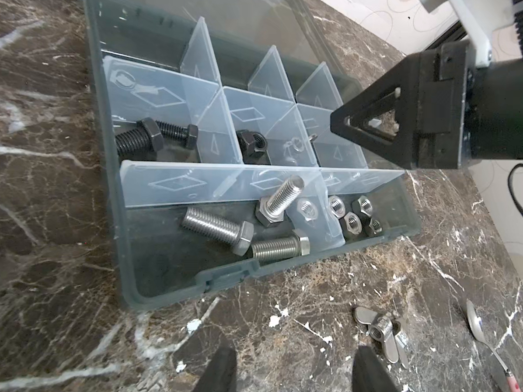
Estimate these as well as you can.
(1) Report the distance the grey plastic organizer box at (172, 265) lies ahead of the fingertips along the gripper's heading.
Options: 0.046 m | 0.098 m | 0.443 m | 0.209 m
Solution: 0.098 m
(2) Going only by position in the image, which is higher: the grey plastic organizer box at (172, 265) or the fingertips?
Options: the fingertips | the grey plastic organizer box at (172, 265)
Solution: the grey plastic organizer box at (172, 265)
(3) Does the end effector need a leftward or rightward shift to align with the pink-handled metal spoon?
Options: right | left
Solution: right
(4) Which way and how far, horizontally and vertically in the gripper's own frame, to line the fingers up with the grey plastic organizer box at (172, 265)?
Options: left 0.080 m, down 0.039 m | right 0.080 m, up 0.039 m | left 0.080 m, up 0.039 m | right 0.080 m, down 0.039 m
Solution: left 0.080 m, down 0.039 m
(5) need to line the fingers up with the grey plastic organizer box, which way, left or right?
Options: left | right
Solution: left
